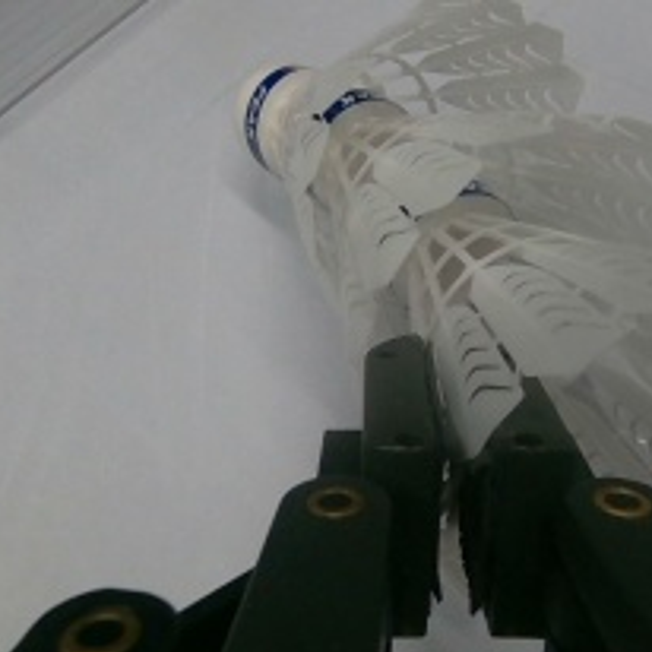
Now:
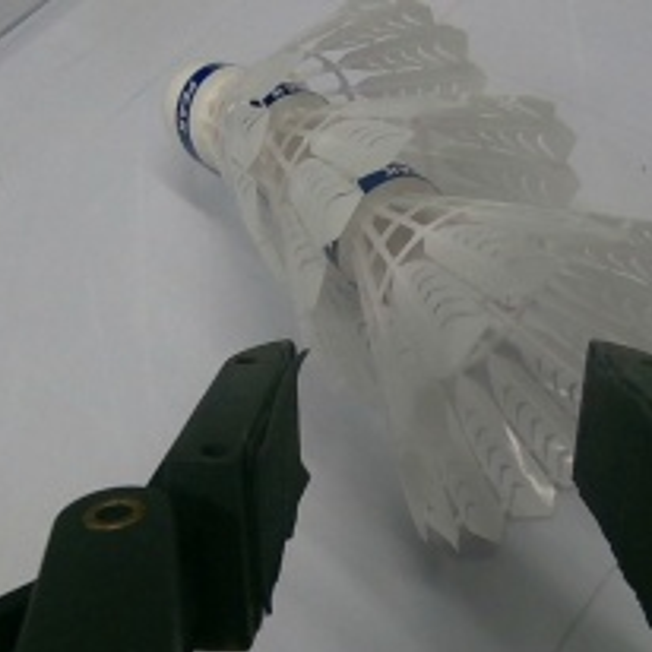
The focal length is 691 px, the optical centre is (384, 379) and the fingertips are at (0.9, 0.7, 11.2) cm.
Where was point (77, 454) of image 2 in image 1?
[121, 473]
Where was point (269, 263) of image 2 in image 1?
[324, 290]
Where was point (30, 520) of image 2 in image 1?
[69, 538]
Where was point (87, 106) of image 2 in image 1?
[166, 110]
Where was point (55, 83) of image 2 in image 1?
[139, 87]
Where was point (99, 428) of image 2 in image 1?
[147, 448]
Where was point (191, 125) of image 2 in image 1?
[259, 132]
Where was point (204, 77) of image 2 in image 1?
[275, 82]
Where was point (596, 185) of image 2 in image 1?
out of view
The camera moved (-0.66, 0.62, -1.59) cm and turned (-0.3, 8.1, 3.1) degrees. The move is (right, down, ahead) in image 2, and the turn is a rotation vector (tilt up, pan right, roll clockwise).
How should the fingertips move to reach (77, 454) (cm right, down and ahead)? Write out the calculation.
Match in image 1: (121, 473)
Lens distortion: small
With the camera's turn undone = (121, 473) rotated by (0.3, -8.1, -3.1) degrees = (8, 493)
Parallax in x = 8 - 77 = -69 px
Pixels from centre = 8 - 384 = -376 px
Depth = (focal length * move right - pixels from centre * move ahead) / parallax = (691 * (-0.66) - (-376) * (-1.59)) / (-69) = (-456.06 - 597.84) / (-69) = -1053.9 / (-69) = 15.3 cm
Right of the camera = (x - centre x) * depth / focal length = (77 - 384) * 15.3 / 691 = -6.8 cm
Down from the camera = (y - centre y) * depth / focal length = (454 - 379) * 15.3 / 691 = 1.7 cm
Offset = (right, down, depth) - fingertips = (-6.8, 1.7, 15.3) - (0.9, 0.7, 11.2) = (-7.7, 1.0, 4.1) cm
Between the fingers? no
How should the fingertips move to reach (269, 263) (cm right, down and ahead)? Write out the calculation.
Match in image 1: (324, 290)
Lens distortion: small
With the camera's turn undone = (324, 290) rotated by (0.3, -8.1, -3.1) degrees = (219, 290)
Parallax in x = 219 - 269 = -50 px
Pixels from centre = 219 - 384 = -165 px
Depth = (focal length * move right - pixels from centre * move ahead) / parallax = (691 * (-0.66) - (-165) * (-1.59)) / (-50) = (-456.06 - 262.35) / (-50) = -718.41 / (-50) = 14.4 cm
Right of the camera = (x - centre x) * depth / focal length = (269 - 384) * 14.4 / 691 = -2.4 cm
Down from the camera = (y - centre y) * depth / focal length = (263 - 379) * 14.4 / 691 = -2.4 cm
Offset = (right, down, depth) - fingertips = (-2.4, -2.4, 14.4) - (0.9, 0.7, 11.2) = (-3.3, -3.1, 3.2) cm
Between the fingers? no
